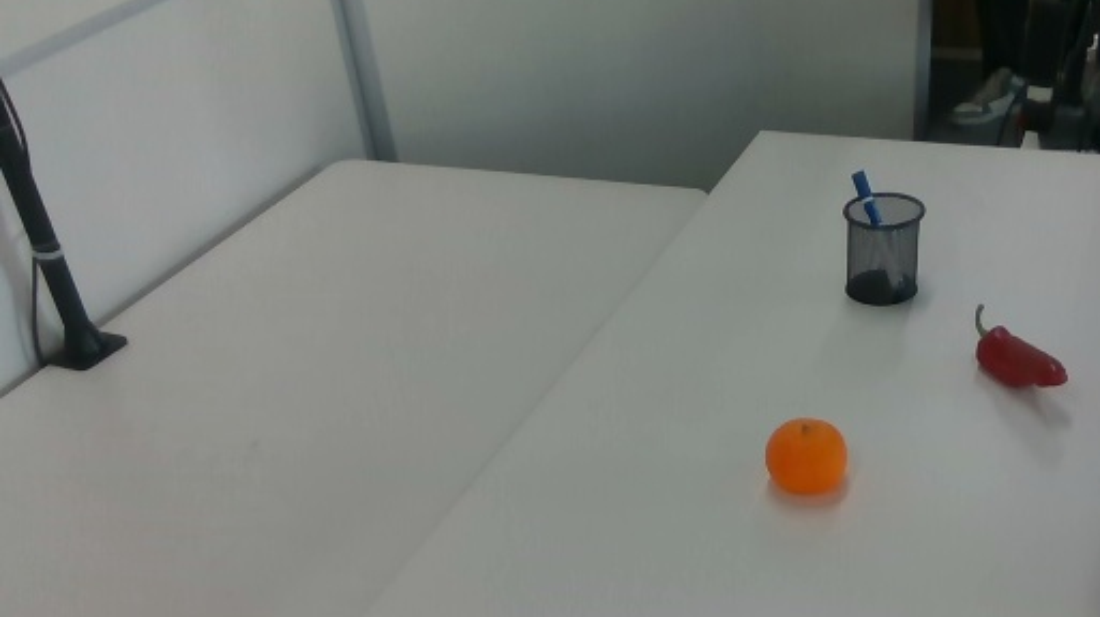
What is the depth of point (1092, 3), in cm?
95.7
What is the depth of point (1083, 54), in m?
1.038
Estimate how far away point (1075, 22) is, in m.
0.961
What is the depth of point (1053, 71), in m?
0.940
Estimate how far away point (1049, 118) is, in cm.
98.3
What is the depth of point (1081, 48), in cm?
103.7
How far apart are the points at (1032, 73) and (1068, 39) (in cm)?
5.3
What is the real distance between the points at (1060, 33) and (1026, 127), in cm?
8.3
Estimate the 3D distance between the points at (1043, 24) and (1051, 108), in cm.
6.9
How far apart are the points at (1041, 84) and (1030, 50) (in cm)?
3.0
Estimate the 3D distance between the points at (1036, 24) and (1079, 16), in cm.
4.9
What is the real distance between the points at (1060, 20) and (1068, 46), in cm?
3.9
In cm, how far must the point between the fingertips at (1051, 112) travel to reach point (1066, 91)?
4.4
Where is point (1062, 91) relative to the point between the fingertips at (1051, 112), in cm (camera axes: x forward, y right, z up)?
3.0, 1.7, 2.6
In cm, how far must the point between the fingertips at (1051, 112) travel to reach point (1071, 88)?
4.4
